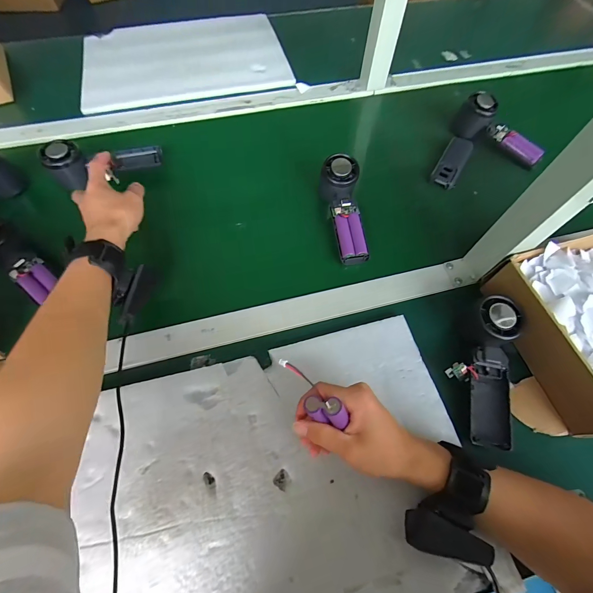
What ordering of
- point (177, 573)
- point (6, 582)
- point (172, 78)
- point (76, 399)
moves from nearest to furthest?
1. point (6, 582)
2. point (76, 399)
3. point (177, 573)
4. point (172, 78)

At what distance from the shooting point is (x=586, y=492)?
0.322 m

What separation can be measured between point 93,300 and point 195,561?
0.262 m

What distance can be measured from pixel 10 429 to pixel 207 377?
6.85 inches

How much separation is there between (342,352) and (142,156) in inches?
17.25

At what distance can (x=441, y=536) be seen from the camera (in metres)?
0.271

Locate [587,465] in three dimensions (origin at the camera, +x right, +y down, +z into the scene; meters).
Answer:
(0.317, 0.185, 0.336)

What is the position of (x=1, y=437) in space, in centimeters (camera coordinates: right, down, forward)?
(-19.4, 9.3, 20.2)

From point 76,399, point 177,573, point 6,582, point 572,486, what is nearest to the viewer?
point 6,582

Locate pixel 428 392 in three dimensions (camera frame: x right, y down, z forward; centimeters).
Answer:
(15.1, 11.1, 35.3)

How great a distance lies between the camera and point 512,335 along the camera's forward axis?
0.343m

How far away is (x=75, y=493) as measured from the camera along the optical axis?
30.3 centimetres

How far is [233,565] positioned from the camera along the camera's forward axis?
284mm

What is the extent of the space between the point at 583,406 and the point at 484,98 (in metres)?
0.490

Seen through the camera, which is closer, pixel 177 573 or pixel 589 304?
pixel 177 573

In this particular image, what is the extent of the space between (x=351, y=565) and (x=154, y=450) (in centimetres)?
22.4

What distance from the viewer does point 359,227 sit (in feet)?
1.444

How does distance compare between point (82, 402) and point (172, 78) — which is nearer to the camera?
point (82, 402)

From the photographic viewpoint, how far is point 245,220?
0.673 m

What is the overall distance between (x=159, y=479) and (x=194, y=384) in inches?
3.83

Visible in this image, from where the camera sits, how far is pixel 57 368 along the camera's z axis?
0.251 metres

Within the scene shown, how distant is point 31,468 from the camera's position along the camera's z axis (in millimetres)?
209

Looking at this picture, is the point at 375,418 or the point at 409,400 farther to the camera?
the point at 409,400
